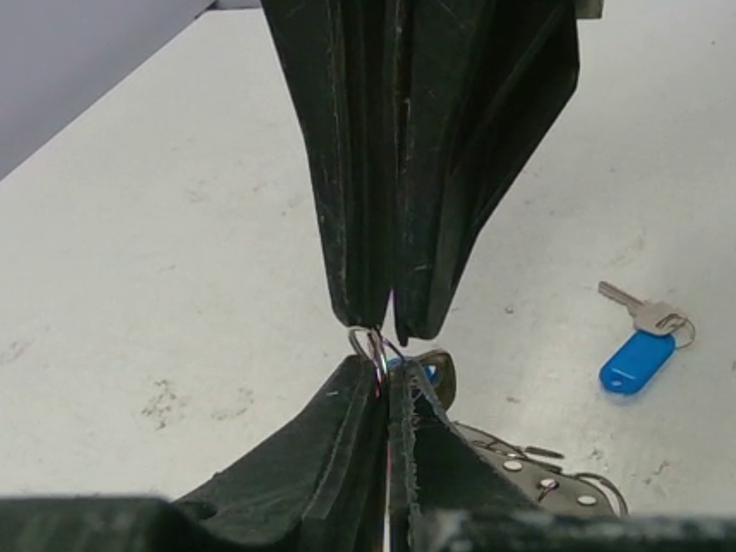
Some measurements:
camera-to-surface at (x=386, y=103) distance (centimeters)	15
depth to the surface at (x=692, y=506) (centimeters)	30
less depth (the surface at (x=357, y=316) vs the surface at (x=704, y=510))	surface at (x=357, y=316)
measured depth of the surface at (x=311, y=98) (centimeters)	15
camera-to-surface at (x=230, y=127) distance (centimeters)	67
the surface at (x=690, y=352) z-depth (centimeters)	36
